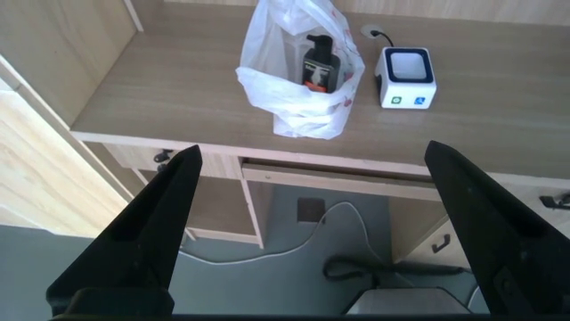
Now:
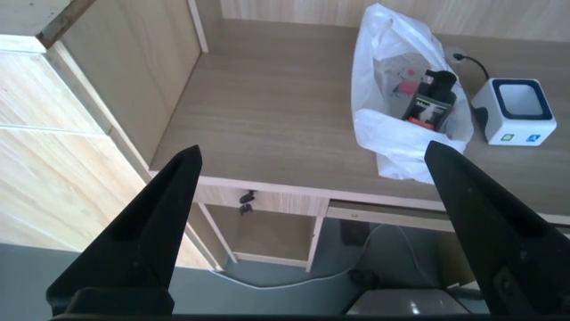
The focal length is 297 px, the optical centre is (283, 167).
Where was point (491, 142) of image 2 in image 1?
[383, 105]
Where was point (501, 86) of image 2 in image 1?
[393, 54]
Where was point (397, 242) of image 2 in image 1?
[350, 220]
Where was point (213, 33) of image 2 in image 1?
[149, 14]
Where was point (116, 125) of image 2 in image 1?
[24, 83]
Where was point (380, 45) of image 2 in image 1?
[291, 19]
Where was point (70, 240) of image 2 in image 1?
[29, 214]
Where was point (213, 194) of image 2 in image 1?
[138, 157]
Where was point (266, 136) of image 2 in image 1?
[181, 102]
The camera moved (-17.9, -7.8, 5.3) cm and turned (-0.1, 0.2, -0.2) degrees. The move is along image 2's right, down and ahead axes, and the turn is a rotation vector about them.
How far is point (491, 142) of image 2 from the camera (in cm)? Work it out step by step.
In image 1: (383, 105)
Lens distortion: small
Corrected for the turn = (383, 105) rotated by (0.1, -0.2, 0.2) degrees = (382, 105)
Disparity in x = 382 − 491 = -109 px
Pixels from centre = 382 − 283 = 99 px
Depth = (focal length × move right − pixels from centre × move ahead) ÷ disparity = (297 × (-17.9) − 99 × 5.3) ÷ (-109) = (-5316.3 − 524.7) ÷ (-109) = -5841 ÷ (-109) = 53.6 cm
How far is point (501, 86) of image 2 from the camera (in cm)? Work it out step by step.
In image 1: (393, 54)
Lens distortion: small
Corrected for the turn = (393, 54) rotated by (0.1, -0.2, 0.2) degrees = (392, 54)
Disparity in x = 392 − 501 = -109 px
Pixels from centre = 392 − 283 = 109 px
Depth = (focal length × move right − pixels from centre × move ahead) ÷ disparity = (297 × (-17.9) − 109 × 5.3) ÷ (-109) = (-5316.3 − 577.7) ÷ (-109) = -5894 ÷ (-109) = 54.1 cm
